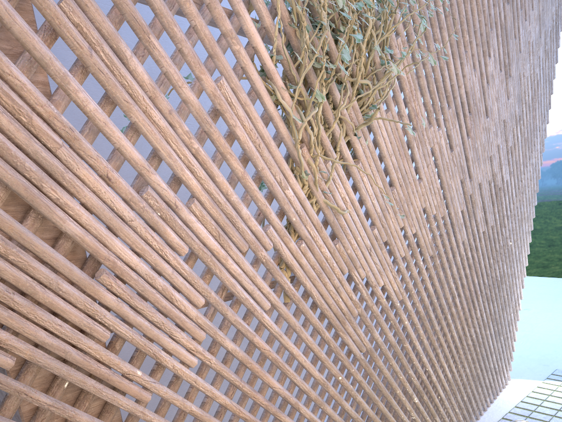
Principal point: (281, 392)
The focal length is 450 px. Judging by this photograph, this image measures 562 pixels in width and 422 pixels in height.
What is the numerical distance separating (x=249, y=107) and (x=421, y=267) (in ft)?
4.83

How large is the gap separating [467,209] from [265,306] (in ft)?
6.79

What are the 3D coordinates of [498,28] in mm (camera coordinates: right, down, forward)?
(1281, -2149, 2666)

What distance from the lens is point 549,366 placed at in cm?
538

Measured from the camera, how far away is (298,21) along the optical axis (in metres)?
1.38

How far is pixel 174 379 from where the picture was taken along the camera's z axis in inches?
53.6

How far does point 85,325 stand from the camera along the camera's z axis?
1.04 metres

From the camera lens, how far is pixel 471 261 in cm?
312

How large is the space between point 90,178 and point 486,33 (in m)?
2.74

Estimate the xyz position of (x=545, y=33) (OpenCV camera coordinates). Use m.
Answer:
(2.01, -2.73, 3.43)

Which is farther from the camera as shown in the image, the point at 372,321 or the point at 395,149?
the point at 372,321

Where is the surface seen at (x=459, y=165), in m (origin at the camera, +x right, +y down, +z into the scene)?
(1.03, -1.31, 2.60)

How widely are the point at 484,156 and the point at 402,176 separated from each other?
4.02 ft

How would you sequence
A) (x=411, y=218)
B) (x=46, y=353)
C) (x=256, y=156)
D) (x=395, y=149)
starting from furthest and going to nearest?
(x=411, y=218), (x=395, y=149), (x=256, y=156), (x=46, y=353)

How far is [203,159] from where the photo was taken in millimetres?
1207

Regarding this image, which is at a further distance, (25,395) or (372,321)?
(372,321)

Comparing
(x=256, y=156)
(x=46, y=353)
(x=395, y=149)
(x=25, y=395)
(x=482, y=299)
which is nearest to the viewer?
(x=25, y=395)

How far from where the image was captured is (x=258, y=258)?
4.84 feet

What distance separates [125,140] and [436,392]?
2.77m

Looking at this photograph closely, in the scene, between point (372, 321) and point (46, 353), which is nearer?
point (46, 353)

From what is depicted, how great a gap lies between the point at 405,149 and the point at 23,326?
186cm

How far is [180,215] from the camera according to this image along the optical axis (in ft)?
3.91

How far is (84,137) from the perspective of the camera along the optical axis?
1.01 m
